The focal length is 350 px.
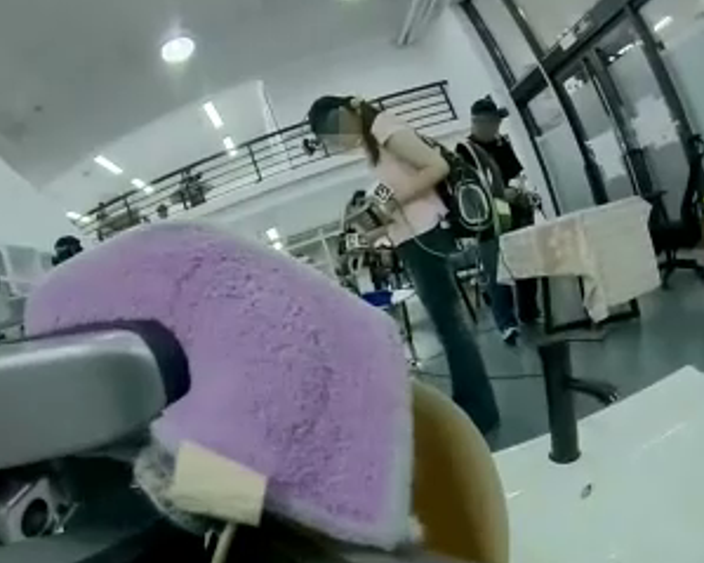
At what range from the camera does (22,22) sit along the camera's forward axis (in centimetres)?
289.2

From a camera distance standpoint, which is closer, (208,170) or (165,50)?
(165,50)

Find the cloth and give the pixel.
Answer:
(248, 366)

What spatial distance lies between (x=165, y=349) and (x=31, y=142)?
25.707 feet

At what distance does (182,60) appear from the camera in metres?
5.139

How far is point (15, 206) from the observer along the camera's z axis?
2.420 meters

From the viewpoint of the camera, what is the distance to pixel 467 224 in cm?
140.8

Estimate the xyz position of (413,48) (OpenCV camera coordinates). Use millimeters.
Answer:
(1351, -4251, 6426)

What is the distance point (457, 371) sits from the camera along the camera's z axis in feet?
5.044

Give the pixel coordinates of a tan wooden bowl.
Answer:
(465, 477)

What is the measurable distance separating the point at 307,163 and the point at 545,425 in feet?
17.956

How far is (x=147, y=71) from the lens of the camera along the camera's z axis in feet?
16.259

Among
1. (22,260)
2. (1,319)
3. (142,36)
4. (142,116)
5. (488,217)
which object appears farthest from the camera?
(142,116)

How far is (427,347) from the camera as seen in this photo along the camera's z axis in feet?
10.400

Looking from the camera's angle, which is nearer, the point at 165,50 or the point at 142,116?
the point at 165,50

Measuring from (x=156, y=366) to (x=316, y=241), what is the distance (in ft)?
20.297

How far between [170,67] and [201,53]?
0.568m

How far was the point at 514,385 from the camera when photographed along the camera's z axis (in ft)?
6.402

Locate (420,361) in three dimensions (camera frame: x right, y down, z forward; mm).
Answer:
(544, 604, 2836)
